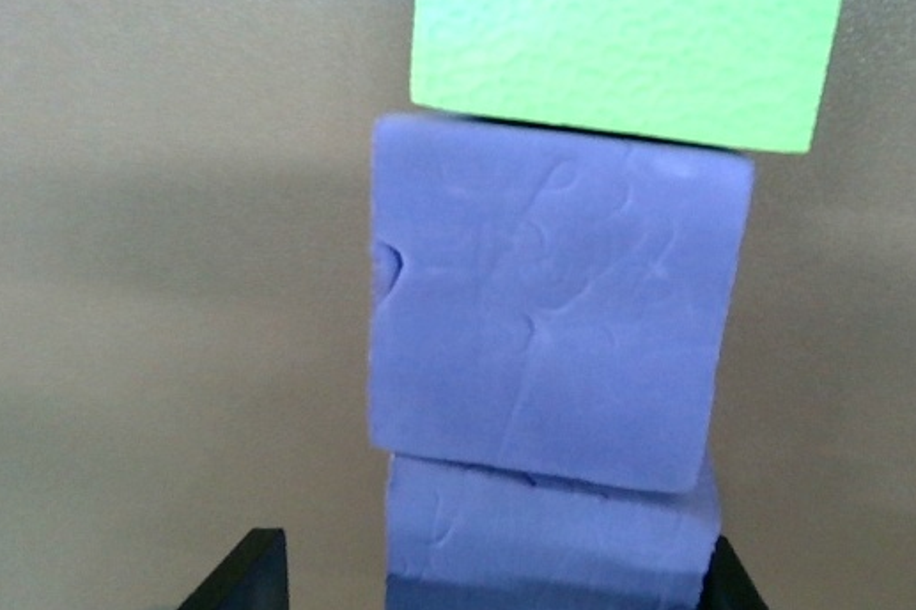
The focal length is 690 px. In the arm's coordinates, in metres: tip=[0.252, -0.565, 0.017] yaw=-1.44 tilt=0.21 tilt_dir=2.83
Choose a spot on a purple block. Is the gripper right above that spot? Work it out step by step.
Purple block: at (557, 265)
Where the gripper would land: (490, 568)
Gap right in the picture ≈ 0.019 m
Gap up in the picture ≈ 0.082 m
Picture right, in the arm's axes = (cos(yaw), sin(yaw)) = (cos(-1.44), sin(-1.44)) = (0.130, -0.991)
Picture up, in the arm's axes = (-sin(yaw), cos(yaw)) = (0.991, 0.130)
Move = gap right · picture right + gap up · picture up = 0.019 · (0.130, -0.991) + 0.082 · (0.991, 0.130) = (0.084, -0.008) m
Target = tip + move = (0.252, -0.565) + (0.084, -0.008) = (0.336, -0.573) m
Length of the move = √(0.084² + (-0.008)²) = 0.084 m
Lined up (within 0.02 m)? 0.084 ≥ 0.02, so no
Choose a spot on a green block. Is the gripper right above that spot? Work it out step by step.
Green block: at (663, 7)
Where the gripper would land: (490, 568)
Gap right in the picture ≈ 0.035 m
Gap up in the picture ≈ 0.119 m
Picture right, in the arm's axes = (cos(yaw), sin(yaw)) = (cos(-1.44), sin(-1.44)) = (0.130, -0.991)
Picture up, in the arm's axes = (-sin(yaw), cos(yaw)) = (0.991, 0.130)
Move = gap right · picture right + gap up · picture up = 0.035 · (0.130, -0.991) + 0.119 · (0.991, 0.130) = (0.122, -0.019) m
Target = tip + move = (0.252, -0.565) + (0.122, -0.019) = (0.374, -0.584) m
Length of the move = √(0.122² + (-0.019)²) = 0.123 m
Lined up (within 0.02 m)? 0.123 ≥ 0.02, so no
